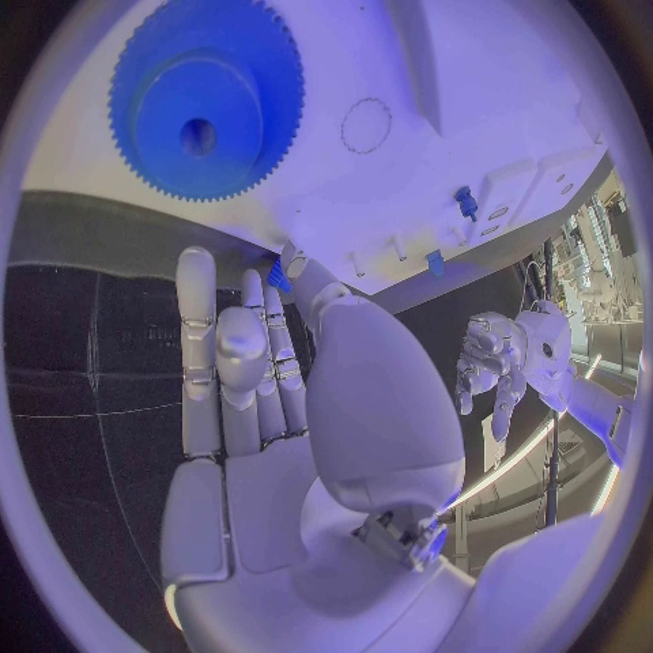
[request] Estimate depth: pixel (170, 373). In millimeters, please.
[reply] Depth: 428 mm.
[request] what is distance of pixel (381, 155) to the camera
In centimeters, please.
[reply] Its depth is about 7.6 cm.
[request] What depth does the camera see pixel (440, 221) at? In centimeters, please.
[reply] I'd estimate 14.1 cm.
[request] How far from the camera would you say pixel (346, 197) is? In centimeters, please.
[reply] It's 10.1 cm away.
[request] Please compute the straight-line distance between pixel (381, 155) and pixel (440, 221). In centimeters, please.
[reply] My estimate is 10.5 cm.
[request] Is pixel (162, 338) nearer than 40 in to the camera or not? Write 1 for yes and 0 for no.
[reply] 1
